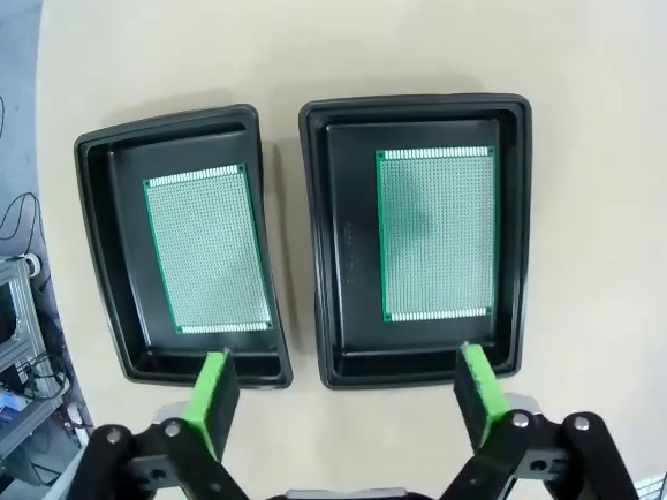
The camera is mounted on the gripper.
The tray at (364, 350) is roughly 13.4 cm across.
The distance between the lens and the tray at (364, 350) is 29.6 cm.
